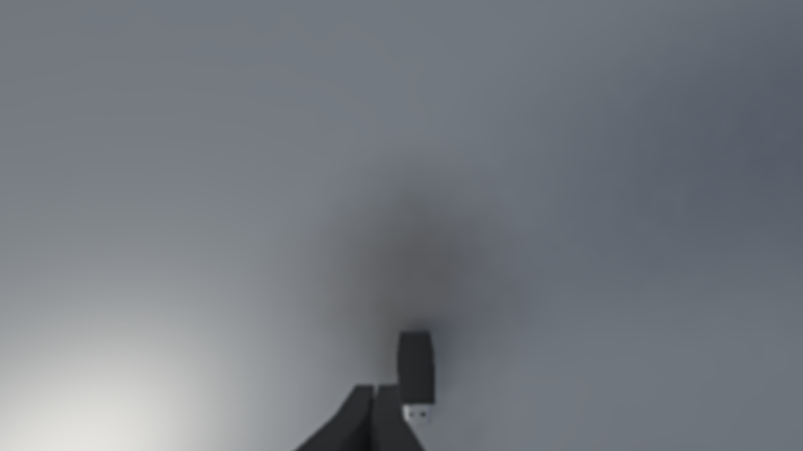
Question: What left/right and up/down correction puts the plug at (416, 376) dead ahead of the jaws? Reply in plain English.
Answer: Go 0.010 metres right and 0.006 metres up.

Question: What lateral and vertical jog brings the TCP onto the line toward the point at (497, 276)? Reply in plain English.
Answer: 0.036 metres right and 0.036 metres up, roughly.

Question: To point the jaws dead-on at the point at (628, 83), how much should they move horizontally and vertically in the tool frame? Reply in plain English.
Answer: 0.076 metres right and 0.095 metres up, then it's aligned.

